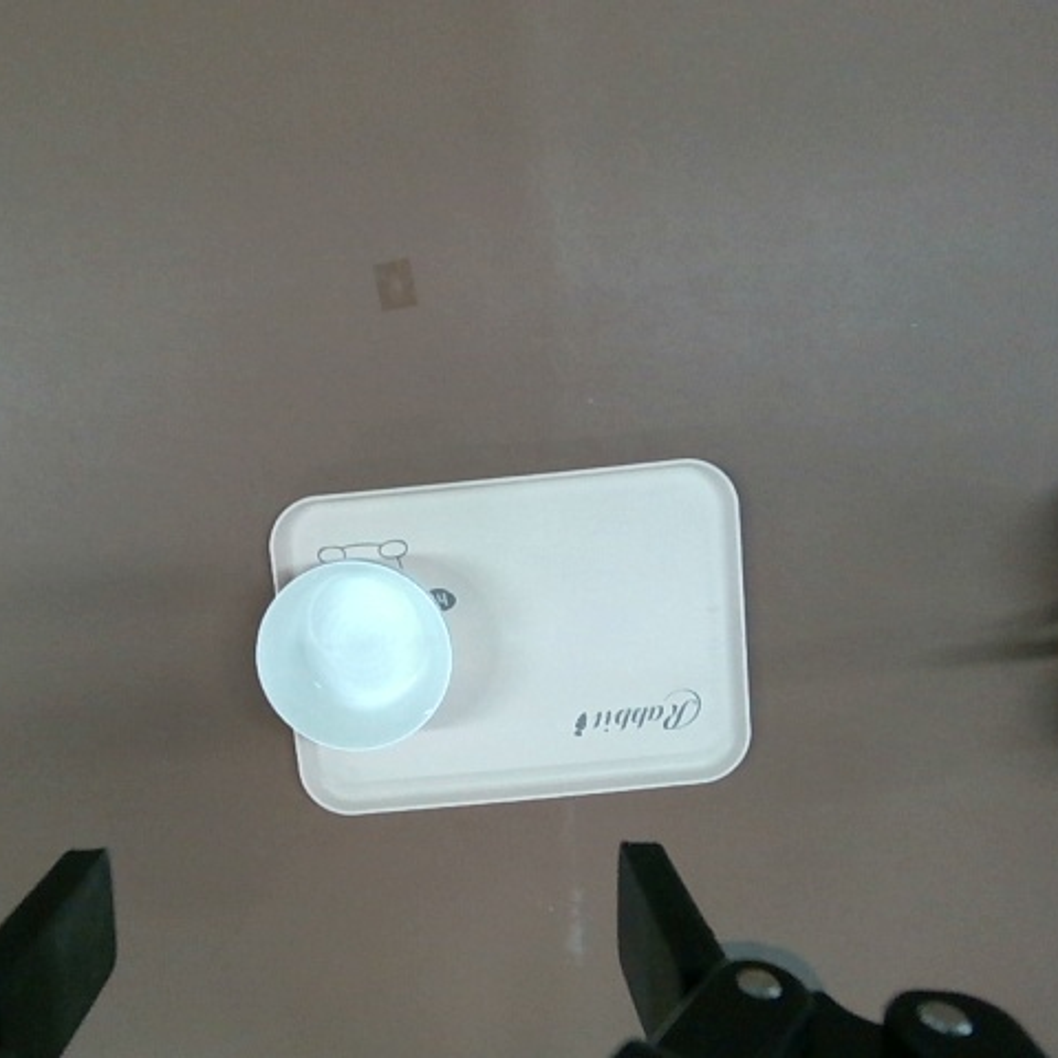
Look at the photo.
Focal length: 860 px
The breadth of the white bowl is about 12 cm.
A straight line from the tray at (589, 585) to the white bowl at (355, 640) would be 16 cm long.
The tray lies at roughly 57 cm from the camera.
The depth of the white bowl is 56 cm.
